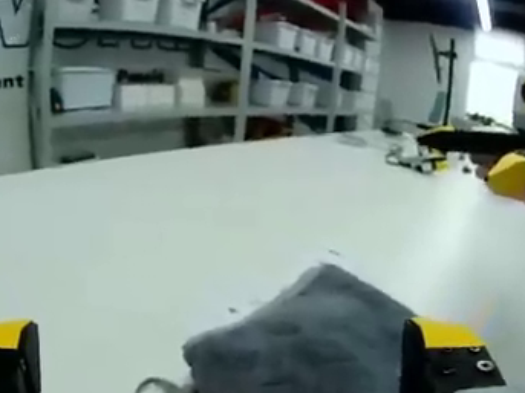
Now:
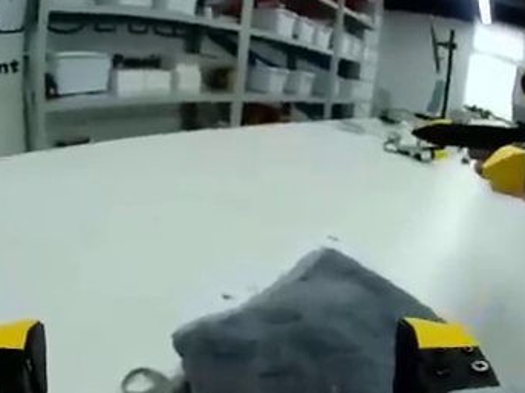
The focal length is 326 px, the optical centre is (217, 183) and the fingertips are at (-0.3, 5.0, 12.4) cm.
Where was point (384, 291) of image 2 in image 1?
[381, 304]
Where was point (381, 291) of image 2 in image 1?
[378, 304]
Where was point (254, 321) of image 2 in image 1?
[258, 334]
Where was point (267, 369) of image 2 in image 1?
[268, 378]
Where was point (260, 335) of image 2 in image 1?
[263, 347]
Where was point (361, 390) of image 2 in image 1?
out of view
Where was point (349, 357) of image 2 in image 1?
[346, 366]
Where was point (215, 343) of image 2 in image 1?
[221, 354]
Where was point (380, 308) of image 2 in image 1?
[376, 320]
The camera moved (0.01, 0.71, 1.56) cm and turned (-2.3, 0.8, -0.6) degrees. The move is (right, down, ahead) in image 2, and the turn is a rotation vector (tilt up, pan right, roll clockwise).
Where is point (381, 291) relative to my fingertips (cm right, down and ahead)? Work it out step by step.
In image 1: (378, 304)
Lens distortion: too large to triangulate
Depth ≈ 23.6 cm
Right of the camera ≈ 13.8 cm
Down from the camera ≈ 9.0 cm
Offset = (right, down, depth) - fingertips = (13.8, 9.0, 23.6) - (-0.3, 5.0, 12.4) = (14.1, 4.0, 11.2) cm
Would closing now pinch that exact spot? no
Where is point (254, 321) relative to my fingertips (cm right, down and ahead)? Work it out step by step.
In image 1: (258, 334)
Lens distortion: too large to triangulate
Depth ≈ 20.0 cm
Right of the camera ≈ 2.5 cm
Down from the camera ≈ 9.1 cm
Offset = (right, down, depth) - fingertips = (2.5, 9.1, 20.0) - (-0.3, 5.0, 12.4) = (2.8, 4.1, 7.6) cm
Would closing now pinch that exact spot? no
